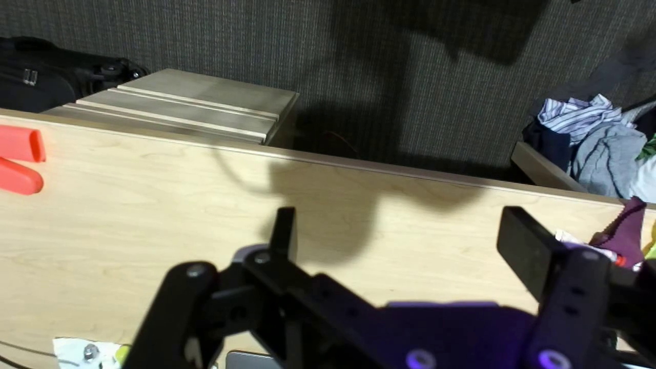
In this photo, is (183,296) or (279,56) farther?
(279,56)

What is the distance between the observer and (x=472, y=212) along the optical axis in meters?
0.49

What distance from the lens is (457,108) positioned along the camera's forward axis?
1.22 meters

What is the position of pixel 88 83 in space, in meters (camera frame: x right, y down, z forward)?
(-0.616, -0.260, 0.958)

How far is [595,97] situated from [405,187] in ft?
3.32

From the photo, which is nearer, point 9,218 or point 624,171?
point 9,218

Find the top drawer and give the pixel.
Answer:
[154, 122]

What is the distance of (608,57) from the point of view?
1.13m

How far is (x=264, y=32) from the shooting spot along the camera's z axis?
1149mm

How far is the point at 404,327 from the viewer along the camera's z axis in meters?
0.08

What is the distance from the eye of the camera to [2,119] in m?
0.46

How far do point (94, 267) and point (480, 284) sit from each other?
569mm

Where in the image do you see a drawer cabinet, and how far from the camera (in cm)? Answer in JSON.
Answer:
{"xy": [195, 105], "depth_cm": 81.0}

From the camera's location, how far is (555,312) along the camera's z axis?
8.5cm

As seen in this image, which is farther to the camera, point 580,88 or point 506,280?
point 580,88

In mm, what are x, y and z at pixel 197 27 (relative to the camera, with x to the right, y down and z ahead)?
(-406, -482, 1148)

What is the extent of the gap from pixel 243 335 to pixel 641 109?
1.28 meters

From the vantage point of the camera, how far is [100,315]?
24.10 inches

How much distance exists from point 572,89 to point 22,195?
54.66 inches
